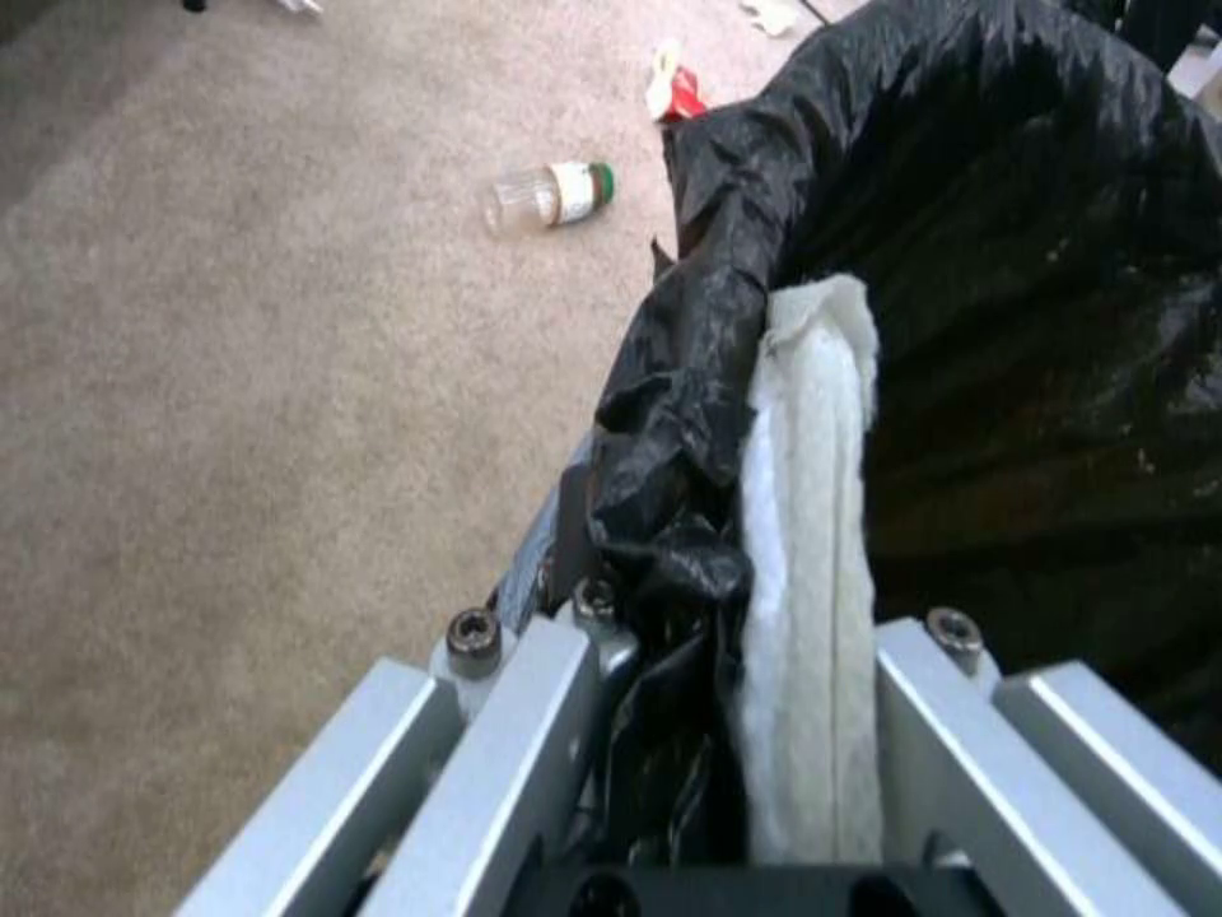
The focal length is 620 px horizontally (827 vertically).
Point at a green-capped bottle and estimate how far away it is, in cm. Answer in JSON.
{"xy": [550, 195], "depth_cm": 73.3}
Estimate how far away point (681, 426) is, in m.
0.10
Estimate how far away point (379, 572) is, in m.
0.50
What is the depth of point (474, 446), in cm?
57.7
